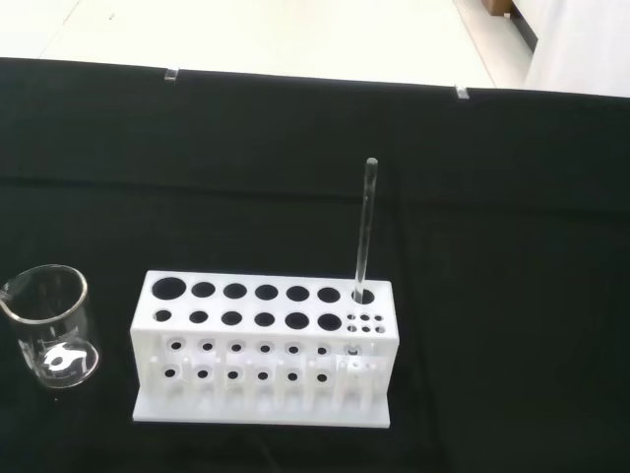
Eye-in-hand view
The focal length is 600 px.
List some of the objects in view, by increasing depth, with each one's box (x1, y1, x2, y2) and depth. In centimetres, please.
glass stirring rod: [353, 158, 378, 304], 44.7 cm
white plastic test tube rack: [131, 271, 399, 428], 51.4 cm
clear glass beaker: [0, 265, 99, 388], 54.9 cm

